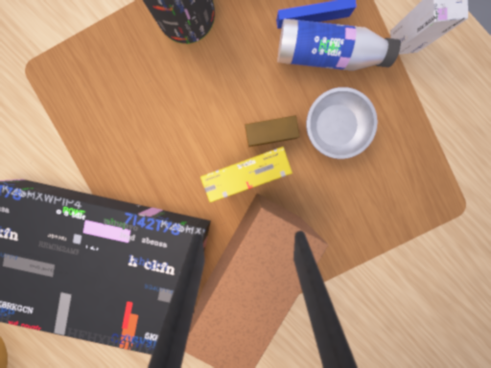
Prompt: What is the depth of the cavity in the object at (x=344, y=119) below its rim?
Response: about 1.6 cm

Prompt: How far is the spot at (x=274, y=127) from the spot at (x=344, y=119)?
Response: about 9.3 cm

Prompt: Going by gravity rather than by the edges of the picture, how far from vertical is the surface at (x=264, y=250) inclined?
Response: about 90 degrees

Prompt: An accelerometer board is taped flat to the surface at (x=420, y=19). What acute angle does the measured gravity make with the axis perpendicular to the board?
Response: about 90 degrees

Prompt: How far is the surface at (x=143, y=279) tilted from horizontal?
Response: about 0 degrees

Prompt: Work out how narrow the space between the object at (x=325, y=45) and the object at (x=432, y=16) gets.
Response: about 0.9 cm

